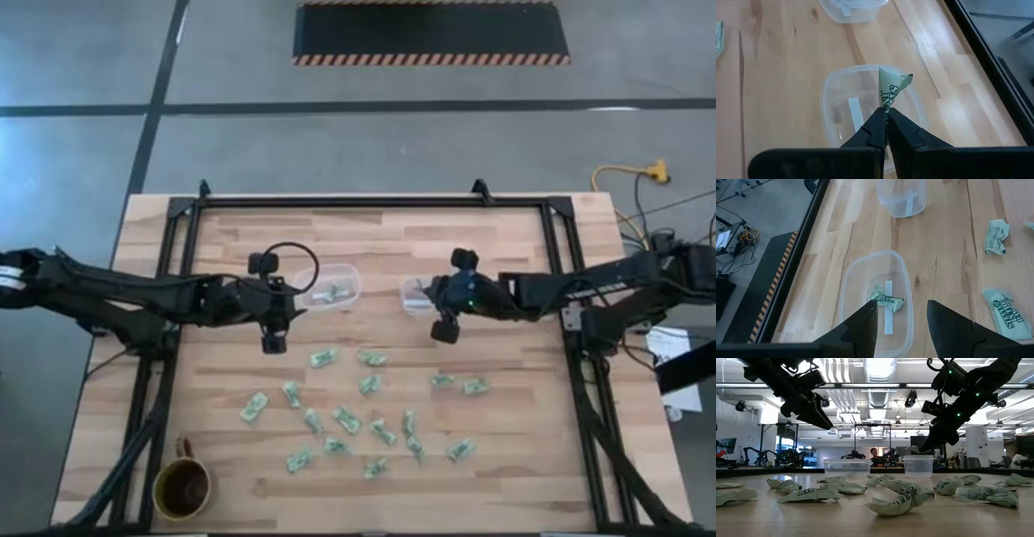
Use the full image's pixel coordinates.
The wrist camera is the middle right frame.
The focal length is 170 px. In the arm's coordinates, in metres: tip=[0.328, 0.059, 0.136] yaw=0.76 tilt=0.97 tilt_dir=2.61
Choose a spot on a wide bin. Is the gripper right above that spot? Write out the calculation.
Wide bin: at (862, 286)
Spot straight below the gripper: (935, 346)
Error right in the image ≈ -0.107 m
Error up in the image ≈ 0.103 m
Image right, in the arm's axes = (cos(yaw), sin(yaw)) = (cos(0.76), sin(0.76)) = (0.725, 0.689)
Image up, in the arm's axes = (-sin(yaw), cos(yaw)) = (-0.689, 0.725)
Move = error right × image right + error up × image up = -0.107 × (0.725, 0.689) + 0.103 × (-0.689, 0.725) = (-0.149, 0.001) m
Goal = tip + move = (0.328, 0.059) + (-0.149, 0.001) = (0.179, 0.060) m
Distance to move = √((-0.149)² + 0.001²) = 0.149 m
Lined up (within 0.02 m)? 0.149 ≥ 0.02, so no
